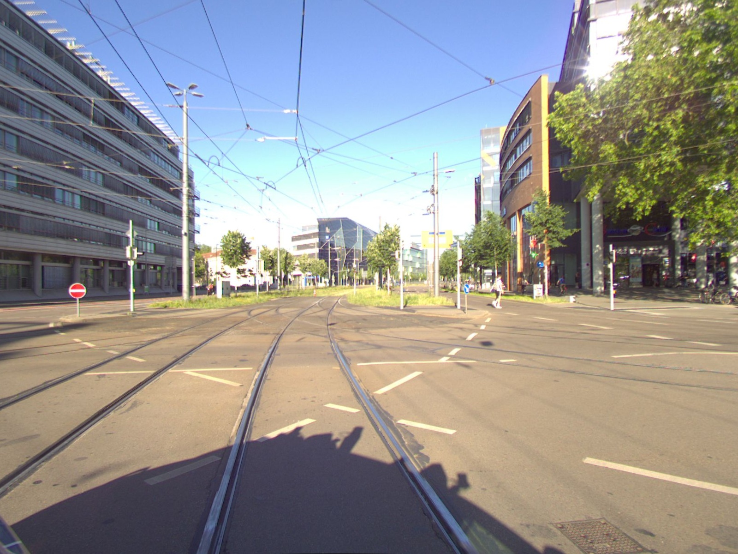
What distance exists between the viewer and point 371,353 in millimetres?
10663

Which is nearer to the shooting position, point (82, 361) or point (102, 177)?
point (82, 361)

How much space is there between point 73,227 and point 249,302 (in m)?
20.5

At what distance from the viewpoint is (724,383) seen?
747 centimetres

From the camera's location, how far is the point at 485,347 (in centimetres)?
1161

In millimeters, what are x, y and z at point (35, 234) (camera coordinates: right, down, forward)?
(-29352, -3621, 38723)

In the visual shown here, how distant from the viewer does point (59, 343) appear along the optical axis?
12.0 meters

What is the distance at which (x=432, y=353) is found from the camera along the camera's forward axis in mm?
10583

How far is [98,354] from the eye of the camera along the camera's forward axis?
10.2 metres

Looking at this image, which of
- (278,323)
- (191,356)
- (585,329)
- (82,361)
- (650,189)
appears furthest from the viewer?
(650,189)

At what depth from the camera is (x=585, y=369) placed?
853 cm

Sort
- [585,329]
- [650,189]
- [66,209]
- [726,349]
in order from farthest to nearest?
[66,209] → [650,189] → [585,329] → [726,349]

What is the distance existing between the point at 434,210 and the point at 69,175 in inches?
1442

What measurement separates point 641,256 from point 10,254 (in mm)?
58739

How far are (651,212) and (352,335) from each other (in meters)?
21.3

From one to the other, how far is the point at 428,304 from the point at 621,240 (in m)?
34.2

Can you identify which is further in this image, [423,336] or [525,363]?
[423,336]

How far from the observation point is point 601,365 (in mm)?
9012

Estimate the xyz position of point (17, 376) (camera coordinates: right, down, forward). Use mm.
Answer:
(-6090, 1677, 7602)

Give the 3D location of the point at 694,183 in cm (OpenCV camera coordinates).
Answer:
(1757, -492, 2614)

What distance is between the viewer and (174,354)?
33.8 ft

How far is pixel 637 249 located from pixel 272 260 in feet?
126

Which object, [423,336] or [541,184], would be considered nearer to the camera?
[423,336]
